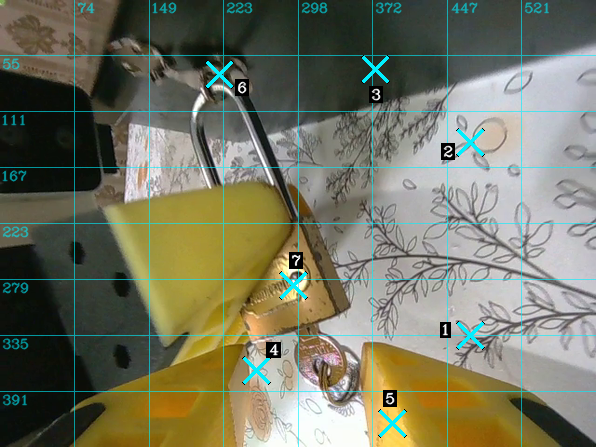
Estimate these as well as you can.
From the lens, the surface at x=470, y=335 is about 96 mm away.
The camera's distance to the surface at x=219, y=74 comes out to 106 mm.
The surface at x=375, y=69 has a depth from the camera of 102 mm.
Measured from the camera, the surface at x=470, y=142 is 99 mm away.
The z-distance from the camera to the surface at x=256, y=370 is 195 mm.
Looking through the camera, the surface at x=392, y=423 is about 65 mm away.
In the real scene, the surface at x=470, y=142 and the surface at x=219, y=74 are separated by 74 mm, point to point.
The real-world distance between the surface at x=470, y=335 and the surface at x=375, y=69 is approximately 77 mm.
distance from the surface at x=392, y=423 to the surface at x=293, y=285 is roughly 36 mm
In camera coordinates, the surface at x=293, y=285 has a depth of 88 mm.
